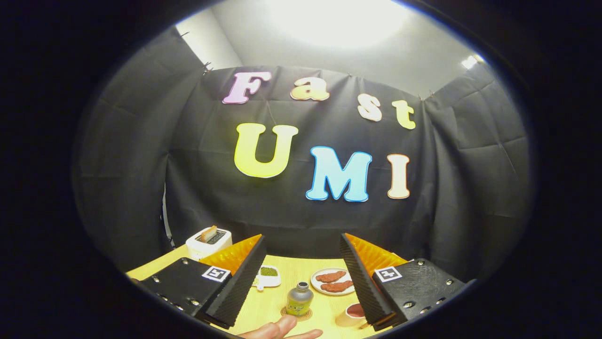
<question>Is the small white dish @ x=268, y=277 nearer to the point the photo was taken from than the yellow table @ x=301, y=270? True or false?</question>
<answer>true</answer>
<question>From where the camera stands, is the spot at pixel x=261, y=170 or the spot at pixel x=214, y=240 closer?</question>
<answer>the spot at pixel x=214, y=240</answer>
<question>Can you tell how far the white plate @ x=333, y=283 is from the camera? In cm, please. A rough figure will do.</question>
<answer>44 cm</answer>
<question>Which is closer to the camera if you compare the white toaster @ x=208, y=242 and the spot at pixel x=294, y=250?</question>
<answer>the white toaster @ x=208, y=242</answer>
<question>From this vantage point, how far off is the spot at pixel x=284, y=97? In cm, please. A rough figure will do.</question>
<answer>78 cm</answer>
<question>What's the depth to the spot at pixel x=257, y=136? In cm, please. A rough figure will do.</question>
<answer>72 cm</answer>
